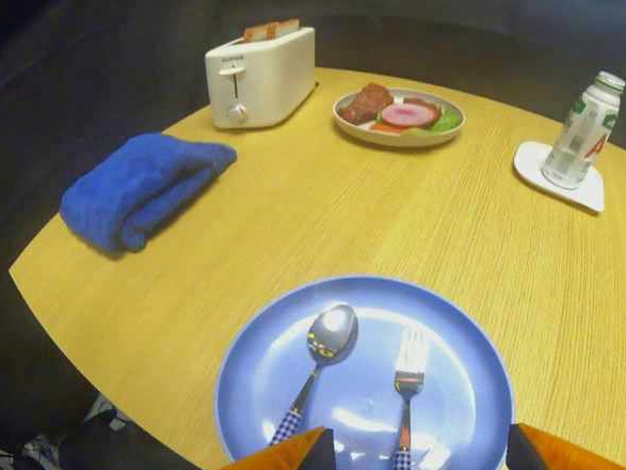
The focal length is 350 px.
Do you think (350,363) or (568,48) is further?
(568,48)

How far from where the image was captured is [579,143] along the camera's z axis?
340 millimetres

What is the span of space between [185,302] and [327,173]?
240 millimetres

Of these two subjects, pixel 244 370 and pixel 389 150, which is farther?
pixel 389 150

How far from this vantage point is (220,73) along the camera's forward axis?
0.454 meters

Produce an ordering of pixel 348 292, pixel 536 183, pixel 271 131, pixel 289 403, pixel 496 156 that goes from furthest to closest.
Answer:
1. pixel 271 131
2. pixel 496 156
3. pixel 536 183
4. pixel 348 292
5. pixel 289 403

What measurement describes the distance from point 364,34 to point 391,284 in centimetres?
73.8

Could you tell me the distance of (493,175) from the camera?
418 mm

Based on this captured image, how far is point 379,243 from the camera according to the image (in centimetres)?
33.4

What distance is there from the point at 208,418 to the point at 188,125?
1.888ft

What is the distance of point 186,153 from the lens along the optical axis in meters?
0.373

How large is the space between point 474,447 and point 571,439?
3.50 inches

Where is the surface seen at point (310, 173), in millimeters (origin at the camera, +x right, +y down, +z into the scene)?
(-6, -87, 433)

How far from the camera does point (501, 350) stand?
233mm

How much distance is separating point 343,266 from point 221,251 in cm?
12.5

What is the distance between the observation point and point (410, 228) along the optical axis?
1.141ft

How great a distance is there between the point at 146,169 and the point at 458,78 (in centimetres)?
64.3

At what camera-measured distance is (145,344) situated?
27.3cm

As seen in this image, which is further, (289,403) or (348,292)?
(348,292)

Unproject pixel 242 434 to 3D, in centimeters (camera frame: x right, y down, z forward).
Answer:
(-5.7, 14.2, 19.3)

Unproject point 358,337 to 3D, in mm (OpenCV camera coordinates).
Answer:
(32, 87, 250)

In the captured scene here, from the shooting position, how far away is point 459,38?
1.931 feet

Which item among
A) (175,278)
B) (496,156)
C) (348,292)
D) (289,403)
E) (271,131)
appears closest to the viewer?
(289,403)
